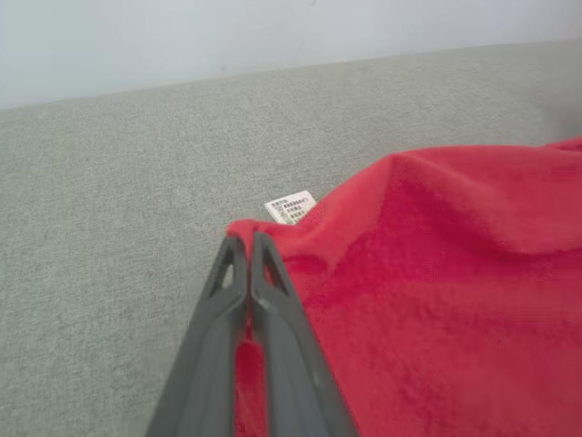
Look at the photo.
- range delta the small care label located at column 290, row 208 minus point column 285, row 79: -12.3cm
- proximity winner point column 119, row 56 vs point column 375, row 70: point column 375, row 70
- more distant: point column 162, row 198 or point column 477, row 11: point column 477, row 11
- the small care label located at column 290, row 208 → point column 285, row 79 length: 16.9cm
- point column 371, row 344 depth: 14.2cm
